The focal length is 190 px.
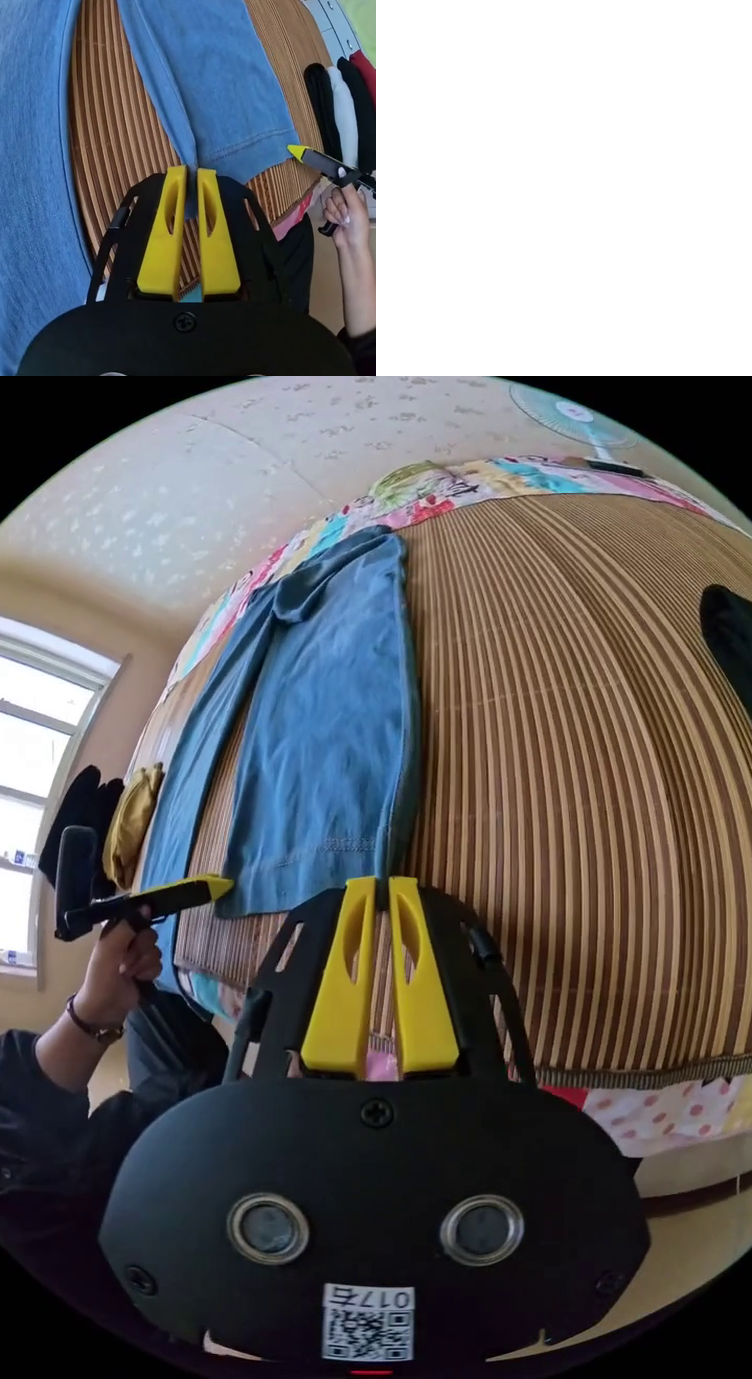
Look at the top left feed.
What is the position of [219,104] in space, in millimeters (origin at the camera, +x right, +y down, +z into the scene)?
(38, -100, 215)

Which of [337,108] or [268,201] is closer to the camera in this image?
[268,201]

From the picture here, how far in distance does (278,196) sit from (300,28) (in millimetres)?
691

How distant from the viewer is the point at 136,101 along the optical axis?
155 mm

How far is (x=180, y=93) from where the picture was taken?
177mm

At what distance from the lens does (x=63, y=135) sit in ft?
0.386

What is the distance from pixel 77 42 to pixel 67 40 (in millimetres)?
12

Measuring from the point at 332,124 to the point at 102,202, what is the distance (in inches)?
24.41

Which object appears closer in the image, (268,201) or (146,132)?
(146,132)

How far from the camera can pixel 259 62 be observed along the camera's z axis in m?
0.263

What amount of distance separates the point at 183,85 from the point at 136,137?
0.075m

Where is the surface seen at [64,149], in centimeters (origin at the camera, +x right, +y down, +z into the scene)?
(-8.8, -2.6, 11.9)

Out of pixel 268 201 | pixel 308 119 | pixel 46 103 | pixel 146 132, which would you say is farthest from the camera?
pixel 308 119

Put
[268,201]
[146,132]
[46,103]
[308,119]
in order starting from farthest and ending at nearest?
1. [308,119]
2. [268,201]
3. [146,132]
4. [46,103]

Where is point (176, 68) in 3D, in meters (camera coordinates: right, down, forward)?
(-0.012, -0.122, 0.173)

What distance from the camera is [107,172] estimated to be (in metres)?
0.142

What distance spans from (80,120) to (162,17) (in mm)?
149

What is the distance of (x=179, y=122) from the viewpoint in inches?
6.70

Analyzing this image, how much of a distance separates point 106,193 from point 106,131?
4.9cm

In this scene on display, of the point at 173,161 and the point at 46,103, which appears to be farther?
the point at 173,161

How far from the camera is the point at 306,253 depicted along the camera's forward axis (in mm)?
415

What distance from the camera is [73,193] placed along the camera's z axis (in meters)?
0.124

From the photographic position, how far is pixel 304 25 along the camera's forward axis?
0.522 metres
